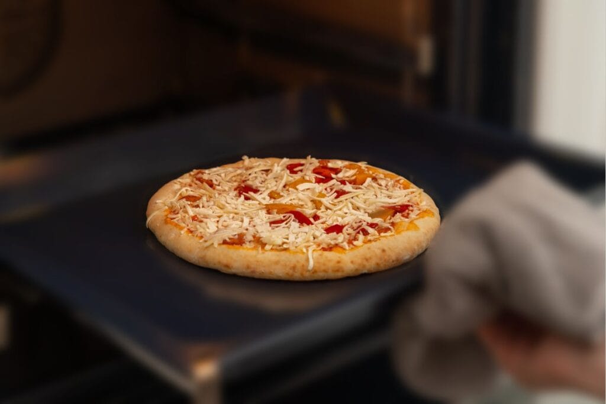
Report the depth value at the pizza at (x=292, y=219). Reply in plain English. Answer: 1025 mm.
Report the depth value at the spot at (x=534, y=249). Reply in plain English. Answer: 1026 mm.
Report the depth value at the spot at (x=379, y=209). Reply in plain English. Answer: 1089 mm.
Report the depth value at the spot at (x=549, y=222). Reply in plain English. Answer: 1032 mm.
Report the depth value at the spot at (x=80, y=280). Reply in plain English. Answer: 1308 mm.
